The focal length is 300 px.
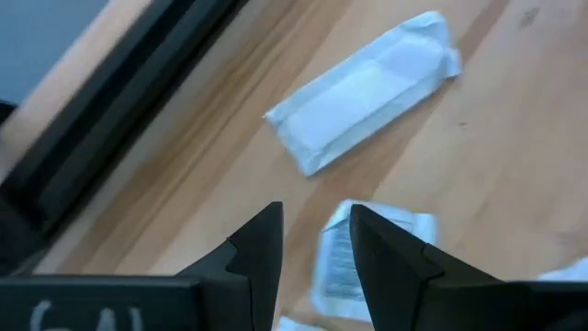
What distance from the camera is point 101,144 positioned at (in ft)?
0.36

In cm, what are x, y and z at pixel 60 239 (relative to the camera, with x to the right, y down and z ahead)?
(-9.5, 2.9, 11.9)

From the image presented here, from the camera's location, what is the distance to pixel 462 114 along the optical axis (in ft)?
0.44

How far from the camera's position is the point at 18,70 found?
11.4 cm

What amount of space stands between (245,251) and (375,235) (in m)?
0.04

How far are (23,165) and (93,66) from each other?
44 millimetres

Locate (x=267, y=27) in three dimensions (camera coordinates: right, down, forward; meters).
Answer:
(-0.012, -0.061, 0.129)

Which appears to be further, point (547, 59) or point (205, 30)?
point (547, 59)

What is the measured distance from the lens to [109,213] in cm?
12.1

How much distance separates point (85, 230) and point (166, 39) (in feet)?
0.27

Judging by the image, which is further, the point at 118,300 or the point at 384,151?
the point at 384,151

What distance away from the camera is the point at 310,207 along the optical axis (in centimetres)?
12.7

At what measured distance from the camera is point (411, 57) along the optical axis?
129 mm

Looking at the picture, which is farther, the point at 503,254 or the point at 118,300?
the point at 503,254

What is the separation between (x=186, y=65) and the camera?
4.83 inches

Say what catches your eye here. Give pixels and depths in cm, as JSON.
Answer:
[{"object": "long white wrapper", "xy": [367, 92], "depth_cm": 12.7}, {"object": "small printed packet", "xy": [340, 268], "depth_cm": 12.6}]

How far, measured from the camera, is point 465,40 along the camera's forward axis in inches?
5.31

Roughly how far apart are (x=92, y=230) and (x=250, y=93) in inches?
3.38
